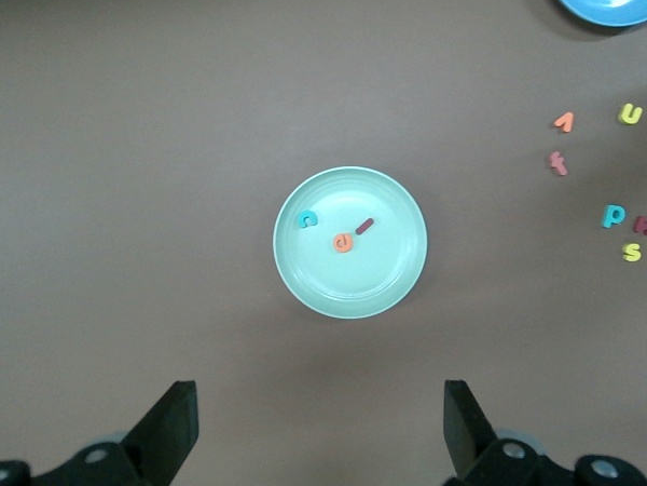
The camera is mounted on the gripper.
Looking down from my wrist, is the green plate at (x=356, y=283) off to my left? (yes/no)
No.
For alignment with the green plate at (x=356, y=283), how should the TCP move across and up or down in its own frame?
2.0 centimeters right / 4.2 centimeters down.
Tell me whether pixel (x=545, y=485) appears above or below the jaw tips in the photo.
Below.
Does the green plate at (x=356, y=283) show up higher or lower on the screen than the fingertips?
Higher.
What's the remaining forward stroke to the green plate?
About 39.5 centimeters.
